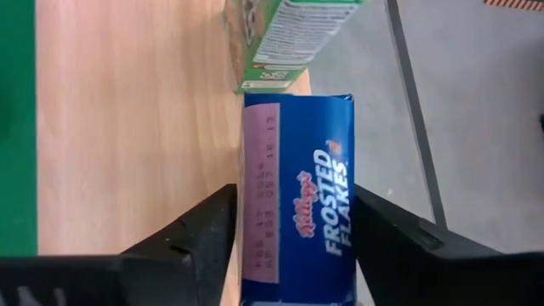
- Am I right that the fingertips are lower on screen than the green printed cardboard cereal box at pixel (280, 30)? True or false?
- True
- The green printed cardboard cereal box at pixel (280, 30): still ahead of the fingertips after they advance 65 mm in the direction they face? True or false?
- False
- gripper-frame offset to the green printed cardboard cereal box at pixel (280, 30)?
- 6 mm left, 64 mm up and 43 mm forward
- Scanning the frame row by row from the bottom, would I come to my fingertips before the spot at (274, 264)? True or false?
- False
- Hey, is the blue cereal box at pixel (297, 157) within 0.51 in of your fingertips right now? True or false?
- False
